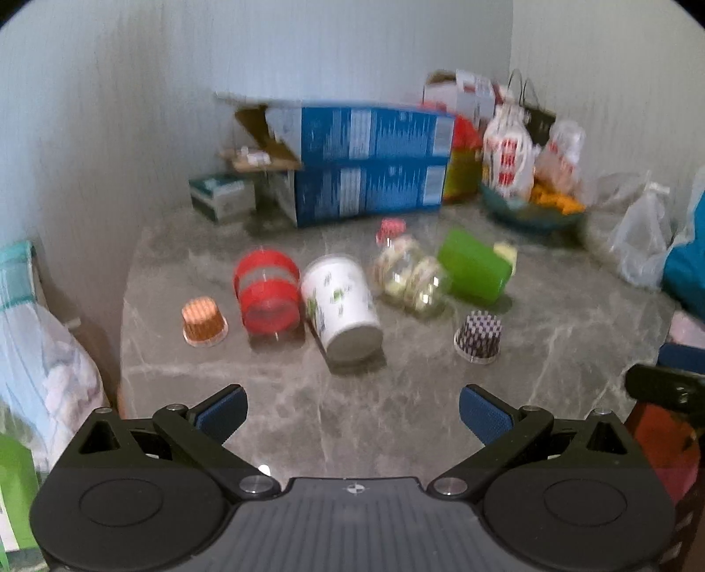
From this vantage point, how far off is point column 344, row 238?
1) 264 mm
2) 139 mm
3) 502 mm
4) 73 mm
3
From this vantage point, how far off is point column 111, row 162?
1) 481 mm
2) 313 mm
1
From this vantage point, how far off is point column 139, row 299?
1) 362 mm
2) 509 mm
3) 715 mm
1
From this vantage point, how far off is point column 184, row 422?
1) 587 mm
2) 306 mm
3) 159 mm
4) 83 mm
4
From this vantage point, how far off is point column 163, row 268?
1) 423 mm
2) 845 mm
3) 1689 mm
1
From this vantage point, how far off is point column 507, row 339?
1) 179 mm
2) 331 mm
3) 53 mm
4) 97 mm
2
